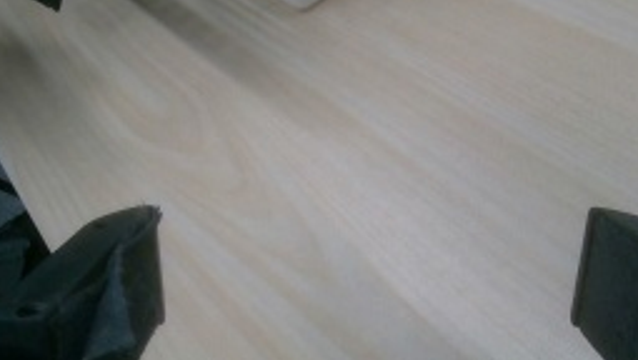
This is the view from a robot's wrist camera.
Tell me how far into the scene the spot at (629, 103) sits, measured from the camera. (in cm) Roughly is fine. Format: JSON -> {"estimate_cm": 17}
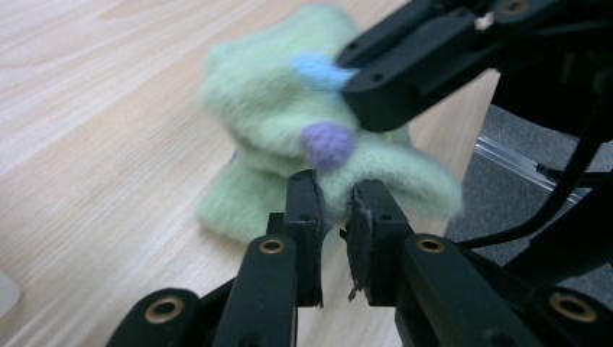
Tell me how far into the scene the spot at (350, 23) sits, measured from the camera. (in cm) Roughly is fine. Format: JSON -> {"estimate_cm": 12}
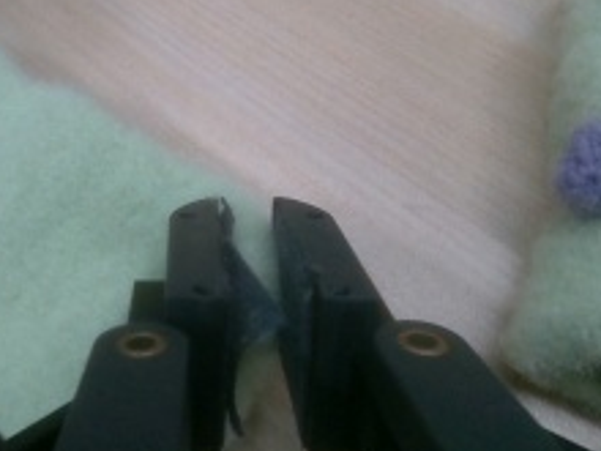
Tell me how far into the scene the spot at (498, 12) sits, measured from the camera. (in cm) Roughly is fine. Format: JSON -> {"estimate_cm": 15}
